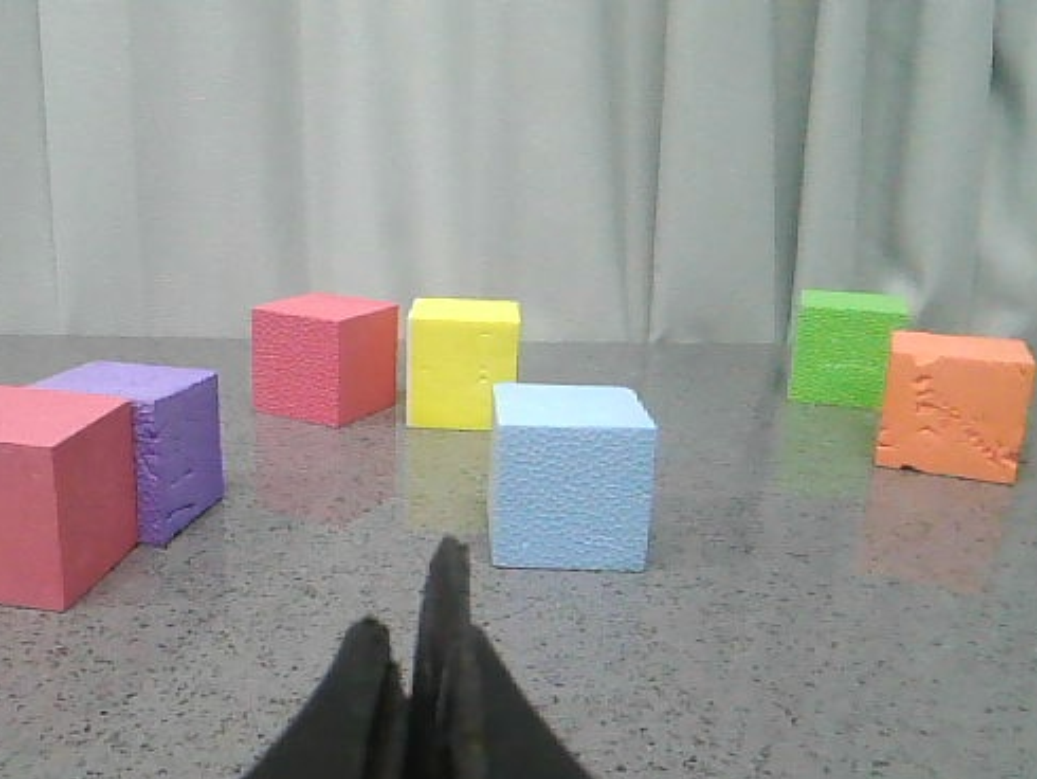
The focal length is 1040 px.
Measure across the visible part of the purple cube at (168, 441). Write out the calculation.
Real size ≈ 7.4 cm
Opposite edges: (114, 362), (212, 505)
Size in pixels = √((212 - 114)² + (505 - 362)²) = 173 px
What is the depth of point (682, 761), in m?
0.287
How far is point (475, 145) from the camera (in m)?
0.743
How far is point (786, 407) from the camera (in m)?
0.633
